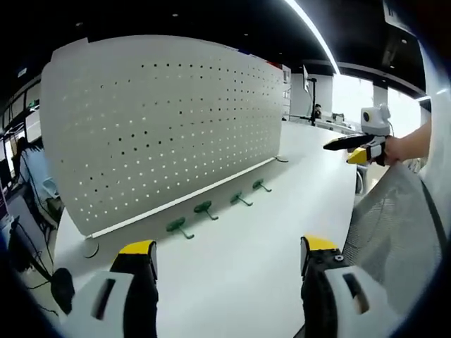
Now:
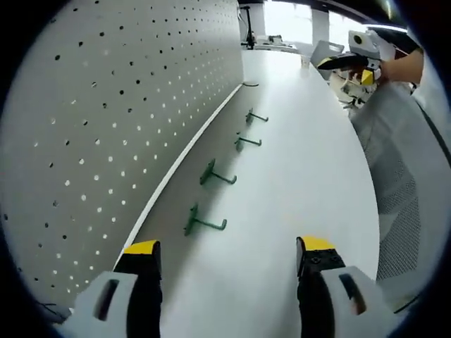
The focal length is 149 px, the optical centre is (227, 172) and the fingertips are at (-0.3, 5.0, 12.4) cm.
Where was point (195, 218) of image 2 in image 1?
[178, 226]
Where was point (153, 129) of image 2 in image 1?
[172, 170]
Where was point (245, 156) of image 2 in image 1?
[234, 209]
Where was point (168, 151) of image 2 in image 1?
[179, 188]
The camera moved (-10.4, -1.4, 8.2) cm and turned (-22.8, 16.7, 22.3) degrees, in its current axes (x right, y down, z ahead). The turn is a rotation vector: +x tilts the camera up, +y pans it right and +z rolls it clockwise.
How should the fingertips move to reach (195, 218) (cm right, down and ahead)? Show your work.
Match in image 1: (178, 226)
Lens distortion: small
Without the rotation = (178, 226) rotated by (22.8, -16.7, -22.3) degrees = (146, 192)
Parallax in x = 146 - 195 = -49 px
Pixels from centre = 146 - 227 = -81 px
Depth = (focal length × move right - pixels from centre × move ahead) / parallax = (149 × (-10.4) - (-81) × 8.2) / (-49) = (-1549.6 - (-664.2)) / (-49) = -885.4 / (-49) = 18.1 cm
Right of the camera ≈ -4.1 cm
Down from the camera ≈ 5.8 cm
Offset = (right, down, depth) - fingertips = (-4.1, 5.8, 18.1) - (-0.3, 5.0, 12.4) = (-3.8, 0.8, 5.7) cm
Between the fingers? no
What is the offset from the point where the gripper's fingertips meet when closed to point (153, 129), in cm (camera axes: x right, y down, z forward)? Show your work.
Match in image 1: (172, 170)
Lens distortion: too large to triangulate
Depth ≈ 17.6 cm
Right of the camera ≈ -9.9 cm
Down from the camera ≈ -5.7 cm
Offset = (right, down, depth) - fingertips = (-9.9, -5.7, 17.6) - (-0.3, 5.0, 12.4) = (-9.6, -10.7, 5.2) cm
Between the fingers? no
